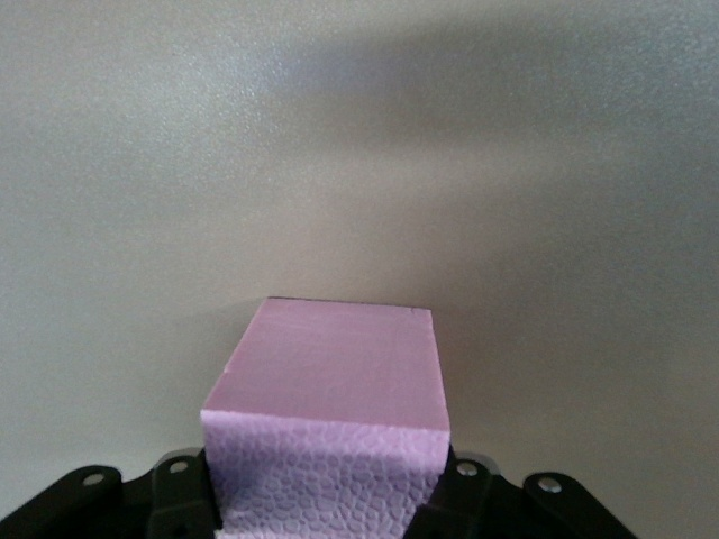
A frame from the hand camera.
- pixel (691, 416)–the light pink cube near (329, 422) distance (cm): 15.1
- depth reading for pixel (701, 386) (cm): 16.1
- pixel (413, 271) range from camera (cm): 15.1
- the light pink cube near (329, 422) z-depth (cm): 9.8
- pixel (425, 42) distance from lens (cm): 12.5
